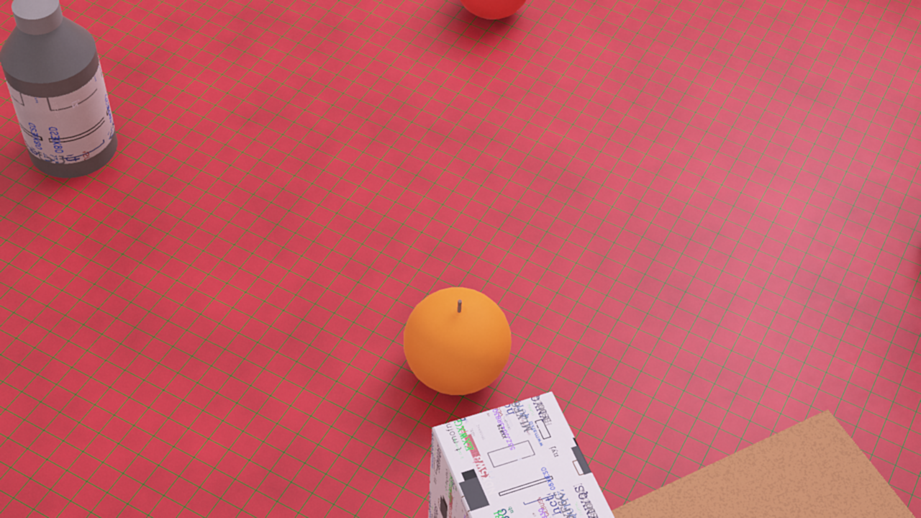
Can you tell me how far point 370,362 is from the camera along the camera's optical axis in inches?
33.53

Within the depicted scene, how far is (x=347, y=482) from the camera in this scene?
2.610 ft

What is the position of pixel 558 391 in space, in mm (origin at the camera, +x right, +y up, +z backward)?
(63, -84, -843)

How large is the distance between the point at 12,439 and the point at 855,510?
50.4 centimetres

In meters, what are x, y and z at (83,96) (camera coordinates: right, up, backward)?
(-0.256, 0.110, -0.894)

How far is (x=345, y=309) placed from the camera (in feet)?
2.879

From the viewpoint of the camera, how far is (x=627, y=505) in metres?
0.756

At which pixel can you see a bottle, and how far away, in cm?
(57, 91), 87.8 cm

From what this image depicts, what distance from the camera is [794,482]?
770mm

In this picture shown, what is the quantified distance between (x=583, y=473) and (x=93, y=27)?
0.619 meters

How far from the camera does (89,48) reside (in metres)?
0.888

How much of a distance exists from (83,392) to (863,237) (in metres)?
0.543

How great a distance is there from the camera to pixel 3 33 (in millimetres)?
1035

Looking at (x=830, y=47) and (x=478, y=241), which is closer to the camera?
(x=478, y=241)

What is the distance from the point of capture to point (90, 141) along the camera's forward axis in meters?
0.924

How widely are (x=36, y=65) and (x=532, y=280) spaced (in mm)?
359

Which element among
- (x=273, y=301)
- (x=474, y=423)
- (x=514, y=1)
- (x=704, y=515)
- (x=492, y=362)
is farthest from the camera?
(x=514, y=1)

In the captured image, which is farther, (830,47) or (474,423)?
(830,47)
